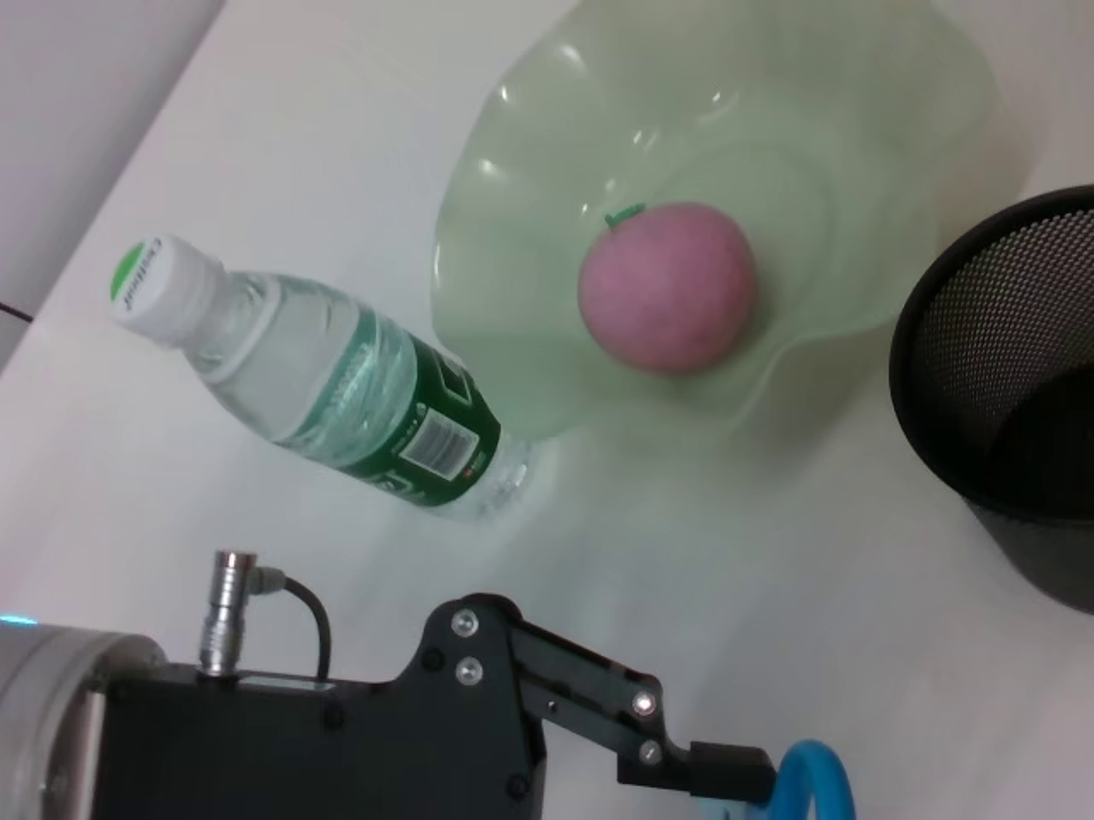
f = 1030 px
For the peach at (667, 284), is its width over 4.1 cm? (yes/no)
yes
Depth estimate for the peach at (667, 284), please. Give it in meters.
0.361 m
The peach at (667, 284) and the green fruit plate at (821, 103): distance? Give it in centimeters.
11.1 cm
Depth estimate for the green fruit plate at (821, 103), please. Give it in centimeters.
40.8 cm
